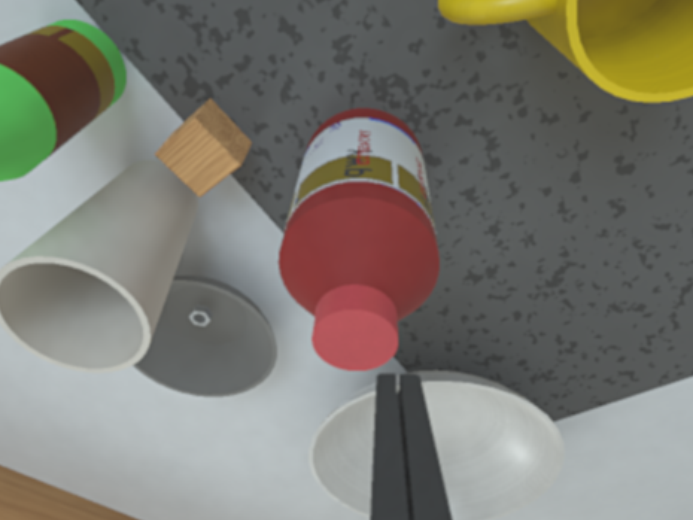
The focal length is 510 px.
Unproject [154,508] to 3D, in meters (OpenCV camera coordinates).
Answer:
(-0.202, 0.261, 0.532)

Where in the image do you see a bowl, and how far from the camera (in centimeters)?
(212, 346), 37.6 centimeters

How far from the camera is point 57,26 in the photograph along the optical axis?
23.7cm

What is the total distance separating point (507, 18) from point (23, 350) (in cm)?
40.9

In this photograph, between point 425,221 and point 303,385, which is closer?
point 425,221

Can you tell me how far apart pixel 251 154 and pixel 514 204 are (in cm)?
15.5

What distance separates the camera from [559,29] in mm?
176

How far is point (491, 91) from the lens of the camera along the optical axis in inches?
10.27

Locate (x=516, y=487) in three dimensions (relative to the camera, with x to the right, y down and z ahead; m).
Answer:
(0.137, 0.184, 0.411)

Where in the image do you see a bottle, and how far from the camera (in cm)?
[359,237], 18.6 cm

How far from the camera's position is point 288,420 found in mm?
432

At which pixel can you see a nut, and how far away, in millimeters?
[200, 319], 357 millimeters

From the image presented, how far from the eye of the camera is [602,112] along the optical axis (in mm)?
264

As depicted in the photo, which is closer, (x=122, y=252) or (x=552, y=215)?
(x=122, y=252)

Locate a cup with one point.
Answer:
(109, 246)

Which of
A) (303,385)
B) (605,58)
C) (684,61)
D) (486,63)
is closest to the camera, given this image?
(684,61)

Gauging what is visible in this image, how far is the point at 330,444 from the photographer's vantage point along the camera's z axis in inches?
15.79

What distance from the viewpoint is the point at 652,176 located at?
28.4cm

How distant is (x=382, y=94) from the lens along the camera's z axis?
264mm

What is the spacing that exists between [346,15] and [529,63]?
93 millimetres

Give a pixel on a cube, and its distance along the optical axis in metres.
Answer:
(204, 148), 0.253 metres

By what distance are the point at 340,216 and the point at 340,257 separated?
1.6cm
